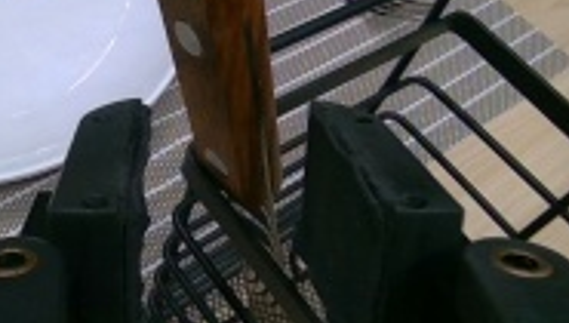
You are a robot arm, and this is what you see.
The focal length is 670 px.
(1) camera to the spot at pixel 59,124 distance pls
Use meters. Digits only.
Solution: 0.250
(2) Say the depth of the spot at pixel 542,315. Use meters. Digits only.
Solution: 0.068
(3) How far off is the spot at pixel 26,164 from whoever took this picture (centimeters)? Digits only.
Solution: 23.0
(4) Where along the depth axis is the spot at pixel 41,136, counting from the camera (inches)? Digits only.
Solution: 9.6
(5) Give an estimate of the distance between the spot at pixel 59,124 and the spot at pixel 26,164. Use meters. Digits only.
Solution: 0.026
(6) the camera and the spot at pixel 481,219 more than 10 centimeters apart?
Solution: Yep.
